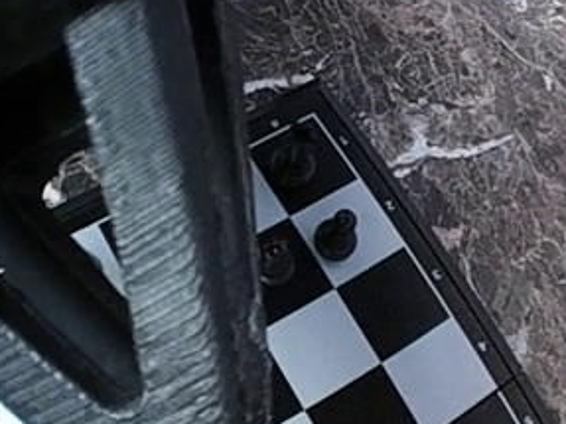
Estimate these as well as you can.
The camera is separated from the spot at pixel (318, 417) by 22 centimeters.
From where the picture was taken, the spot at pixel (501, 182) is about 28 centimeters away.
Along the camera's viewing axis, the spot at pixel (217, 326) is 7 centimeters out.
The spot at pixel (184, 318) appears at a camera distance of 7 centimeters.
distance from the spot at pixel (101, 162) to the spot at pixel (318, 417) is roughly 17 centimeters
From the look of it, the spot at pixel (101, 162) is 7 centimeters from the camera.
